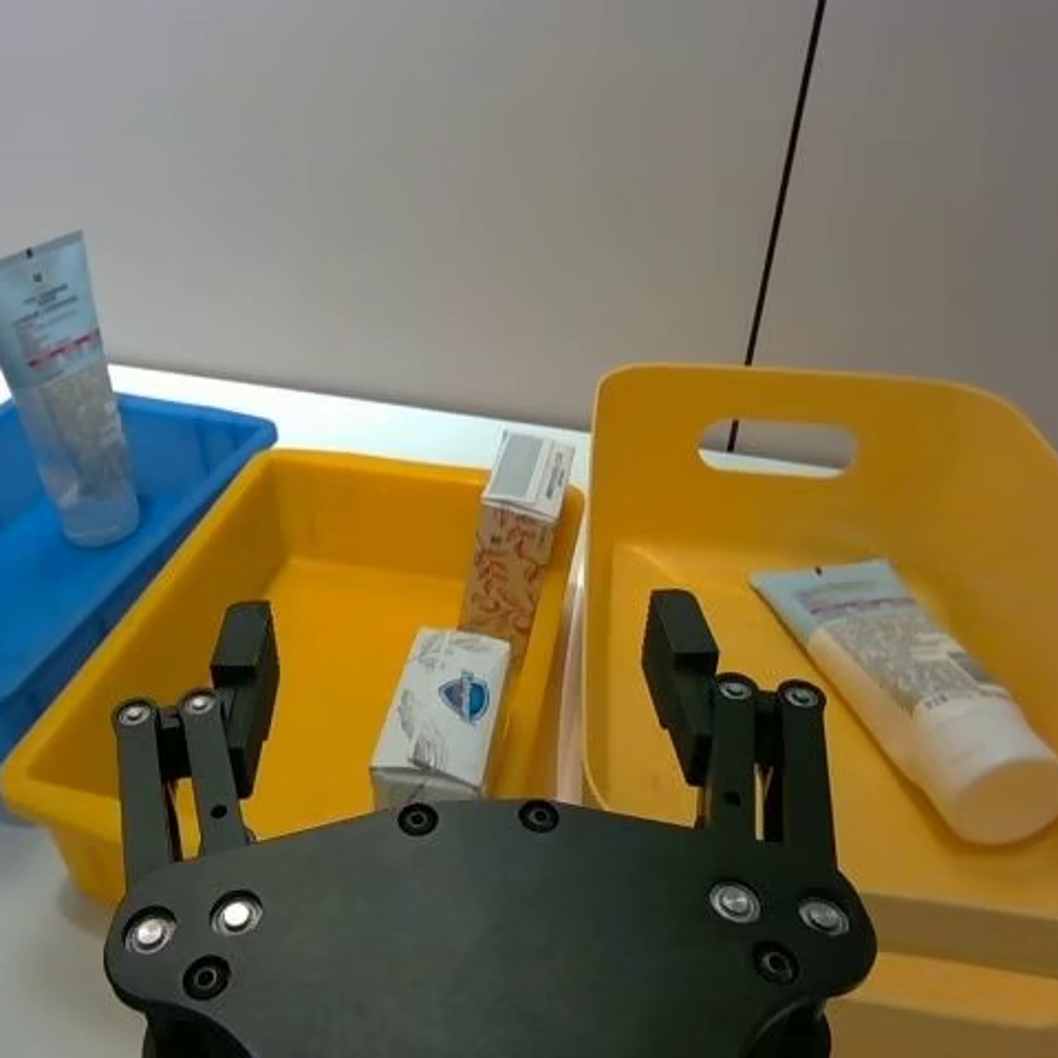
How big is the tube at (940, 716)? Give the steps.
True span: about 17.2 cm
Opposite edges: (809, 570), (1040, 827)
Apparent span = sqrt((1040 - 809)^2 + (827 - 570)^2) = 346 px
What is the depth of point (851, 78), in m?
0.454
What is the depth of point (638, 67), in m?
0.479
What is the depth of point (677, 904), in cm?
10.7
